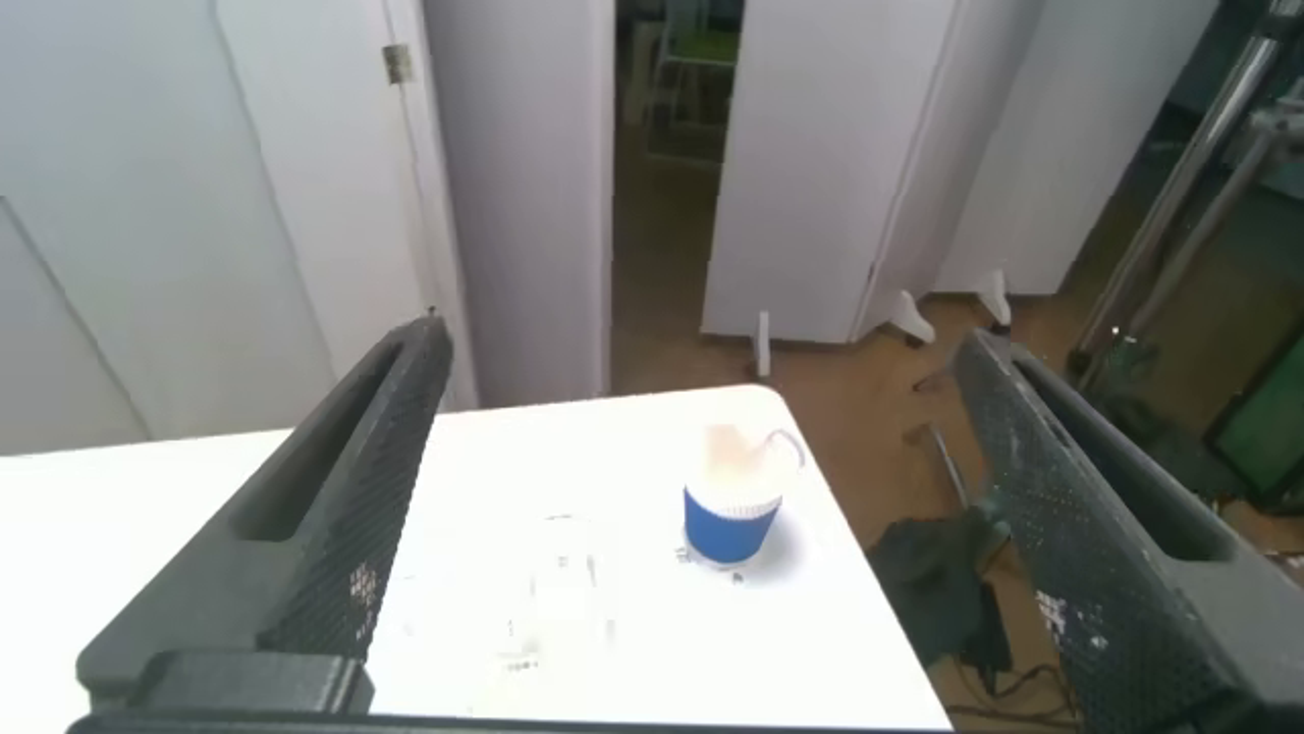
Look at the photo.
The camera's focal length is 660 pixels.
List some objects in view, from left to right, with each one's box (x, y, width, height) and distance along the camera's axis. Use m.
1. clear plastic object: [477, 516, 138, 198], 0.430 m
2. blue and white cup: [685, 424, 122, 143], 0.426 m
3. metal stand: [1070, 0, 234, 387], 0.726 m
4. metal stand: [1080, 77, 224, 314], 0.907 m

